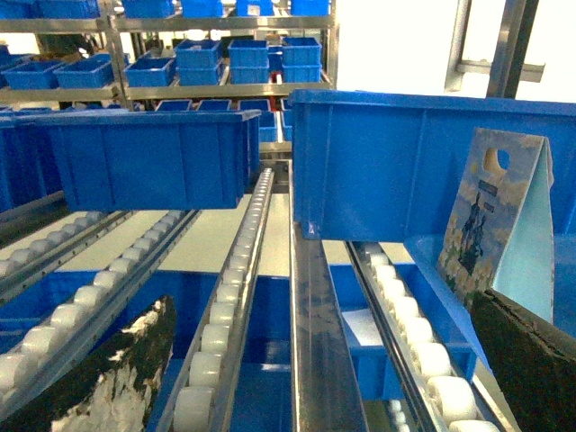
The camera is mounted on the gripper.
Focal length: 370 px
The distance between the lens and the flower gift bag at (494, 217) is 28.6cm.
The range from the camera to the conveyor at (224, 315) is 33.9cm.
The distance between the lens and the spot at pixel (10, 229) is 54.8cm.
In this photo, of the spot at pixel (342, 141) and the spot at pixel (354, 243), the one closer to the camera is the spot at pixel (342, 141).
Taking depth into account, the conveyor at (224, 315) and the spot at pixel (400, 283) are 18.1cm apart.
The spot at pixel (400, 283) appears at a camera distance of 37.6cm.
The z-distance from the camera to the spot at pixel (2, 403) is 25.5cm.
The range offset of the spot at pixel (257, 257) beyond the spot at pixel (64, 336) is 17.7cm.
